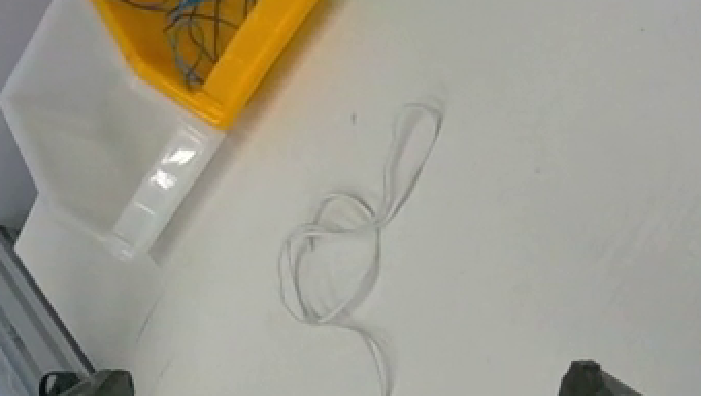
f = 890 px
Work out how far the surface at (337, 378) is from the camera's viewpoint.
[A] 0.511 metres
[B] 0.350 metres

[A] 0.511 metres

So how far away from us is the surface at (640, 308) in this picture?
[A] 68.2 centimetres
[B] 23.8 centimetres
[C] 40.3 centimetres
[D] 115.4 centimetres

[C] 40.3 centimetres

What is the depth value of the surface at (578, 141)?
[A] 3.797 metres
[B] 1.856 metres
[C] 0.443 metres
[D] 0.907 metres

[C] 0.443 metres

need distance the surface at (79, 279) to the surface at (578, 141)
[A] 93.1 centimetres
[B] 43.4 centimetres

[B] 43.4 centimetres

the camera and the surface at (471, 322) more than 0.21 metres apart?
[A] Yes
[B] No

[A] Yes

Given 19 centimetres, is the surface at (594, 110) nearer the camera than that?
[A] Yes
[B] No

[B] No

